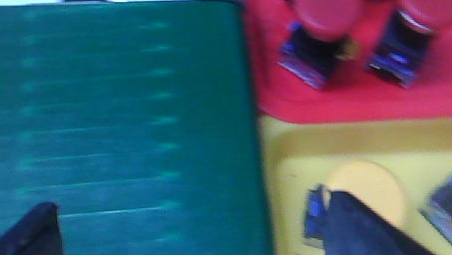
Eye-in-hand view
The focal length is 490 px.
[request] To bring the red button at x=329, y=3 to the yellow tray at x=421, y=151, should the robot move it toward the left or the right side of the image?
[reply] right
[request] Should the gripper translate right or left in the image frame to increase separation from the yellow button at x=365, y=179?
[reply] left
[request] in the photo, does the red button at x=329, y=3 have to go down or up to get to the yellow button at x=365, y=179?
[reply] down
